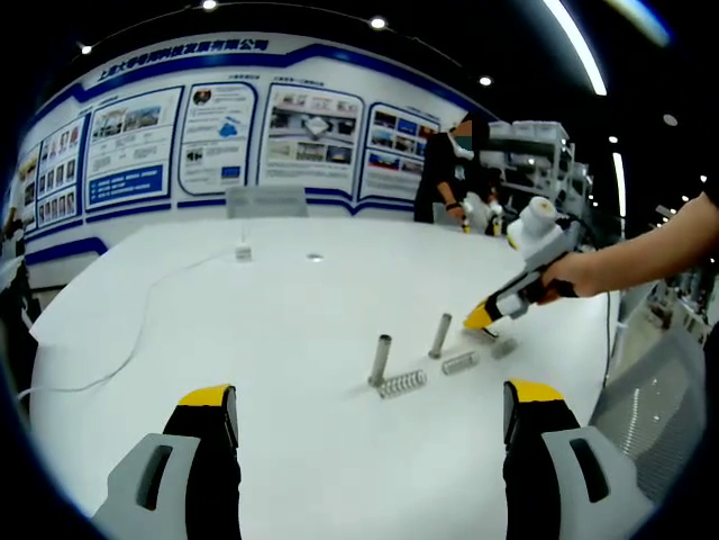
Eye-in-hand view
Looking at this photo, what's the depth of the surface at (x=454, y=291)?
46.8 centimetres.
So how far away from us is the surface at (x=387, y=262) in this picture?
58.9 centimetres or so.
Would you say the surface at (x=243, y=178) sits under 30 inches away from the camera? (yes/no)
No.
